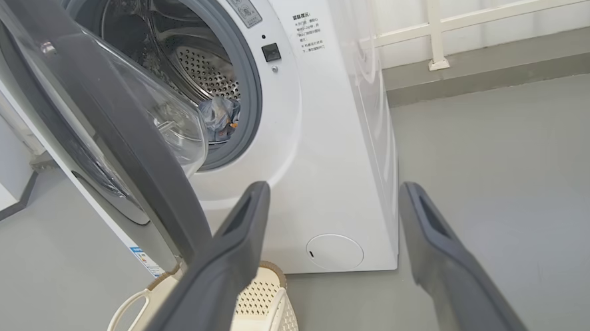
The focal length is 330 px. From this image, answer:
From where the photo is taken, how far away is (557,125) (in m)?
0.756

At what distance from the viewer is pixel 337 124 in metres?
0.420

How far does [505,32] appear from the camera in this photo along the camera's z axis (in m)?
1.010

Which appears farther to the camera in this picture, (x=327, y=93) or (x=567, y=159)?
(x=567, y=159)

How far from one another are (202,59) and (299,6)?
0.456 metres

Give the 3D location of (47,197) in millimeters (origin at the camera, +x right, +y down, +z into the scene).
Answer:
(-1048, 133, 1466)

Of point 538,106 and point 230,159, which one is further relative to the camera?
point 538,106

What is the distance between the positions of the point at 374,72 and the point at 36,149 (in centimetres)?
176.0

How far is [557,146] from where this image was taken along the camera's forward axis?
0.697 metres

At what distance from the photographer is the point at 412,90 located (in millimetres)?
1027

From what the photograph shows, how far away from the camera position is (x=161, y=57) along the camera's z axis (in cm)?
73.9

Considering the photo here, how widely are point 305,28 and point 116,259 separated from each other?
2.762 feet

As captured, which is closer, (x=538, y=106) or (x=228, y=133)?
(x=228, y=133)

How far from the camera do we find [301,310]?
1.959ft

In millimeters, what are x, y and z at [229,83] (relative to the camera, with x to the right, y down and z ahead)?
(-154, -196, 778)

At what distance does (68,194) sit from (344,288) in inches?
51.70

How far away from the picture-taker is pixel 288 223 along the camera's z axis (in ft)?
1.836
